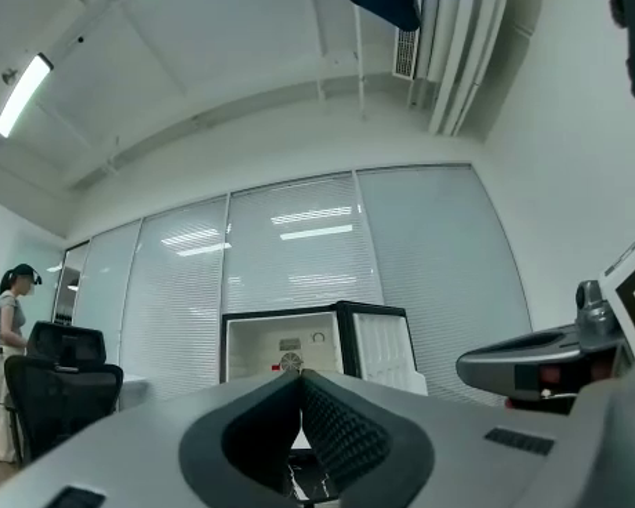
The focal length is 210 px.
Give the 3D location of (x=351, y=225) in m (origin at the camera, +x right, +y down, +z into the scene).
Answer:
(0.239, -0.200, 1.462)

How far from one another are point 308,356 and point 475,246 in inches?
52.99

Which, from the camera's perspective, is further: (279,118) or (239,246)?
(279,118)

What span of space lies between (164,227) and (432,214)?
7.509ft

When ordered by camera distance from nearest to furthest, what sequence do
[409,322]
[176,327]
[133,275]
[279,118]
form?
1. [409,322]
2. [176,327]
3. [133,275]
4. [279,118]

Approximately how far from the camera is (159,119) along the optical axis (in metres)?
1.736

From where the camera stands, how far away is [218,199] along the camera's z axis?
1.698 metres

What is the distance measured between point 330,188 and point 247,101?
1.503m

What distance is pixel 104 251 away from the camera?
1696mm

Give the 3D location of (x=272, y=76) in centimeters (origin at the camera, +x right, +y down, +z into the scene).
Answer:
(-38.3, -169.5, 162.7)

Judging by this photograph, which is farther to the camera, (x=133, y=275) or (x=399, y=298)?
(x=133, y=275)

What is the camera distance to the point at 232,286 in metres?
1.388

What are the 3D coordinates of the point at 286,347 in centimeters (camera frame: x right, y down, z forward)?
(-12.4, 38.6, 80.3)

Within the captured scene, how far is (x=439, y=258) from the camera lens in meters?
1.305

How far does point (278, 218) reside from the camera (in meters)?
1.550

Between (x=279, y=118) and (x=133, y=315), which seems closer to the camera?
(x=133, y=315)

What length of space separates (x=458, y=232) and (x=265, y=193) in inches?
58.83

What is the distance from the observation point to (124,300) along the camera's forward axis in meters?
1.443

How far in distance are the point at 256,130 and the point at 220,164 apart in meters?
0.535

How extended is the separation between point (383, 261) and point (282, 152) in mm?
1300

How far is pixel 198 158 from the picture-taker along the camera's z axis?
1939mm

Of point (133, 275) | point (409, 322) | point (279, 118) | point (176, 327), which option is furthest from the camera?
point (279, 118)

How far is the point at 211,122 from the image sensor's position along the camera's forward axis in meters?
2.064
